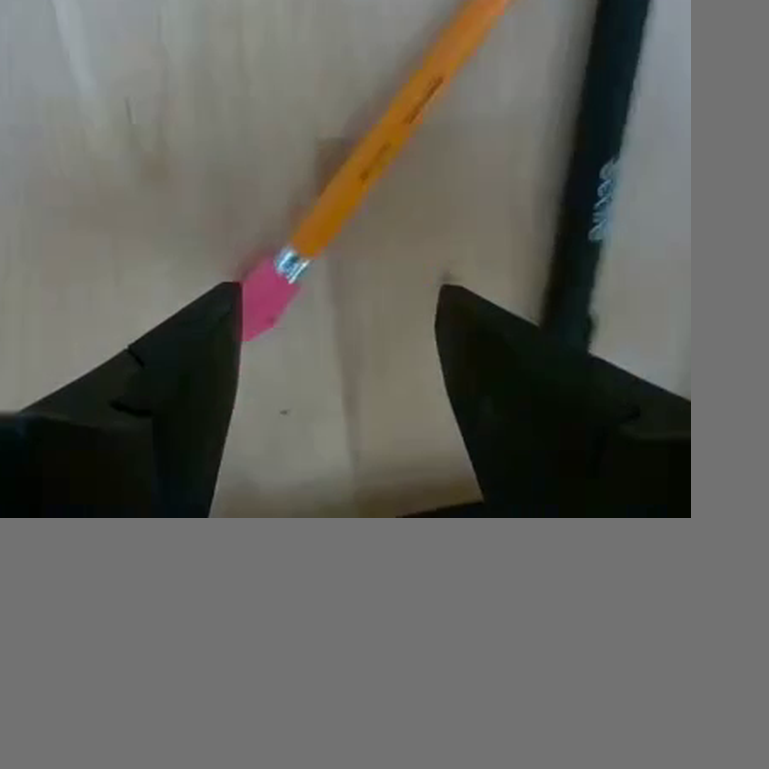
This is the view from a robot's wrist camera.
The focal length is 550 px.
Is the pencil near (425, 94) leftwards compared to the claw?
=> No.
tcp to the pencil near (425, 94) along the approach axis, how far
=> About 1.8 centimeters.
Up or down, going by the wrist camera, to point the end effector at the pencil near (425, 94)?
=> Up.
